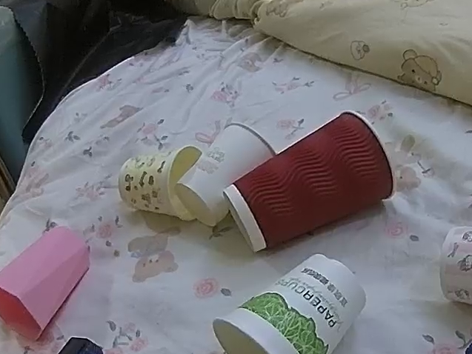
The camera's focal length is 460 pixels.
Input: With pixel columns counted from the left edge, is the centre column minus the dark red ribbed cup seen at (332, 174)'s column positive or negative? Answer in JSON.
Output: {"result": "negative"}
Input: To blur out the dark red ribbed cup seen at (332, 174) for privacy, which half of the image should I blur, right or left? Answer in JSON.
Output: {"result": "right"}
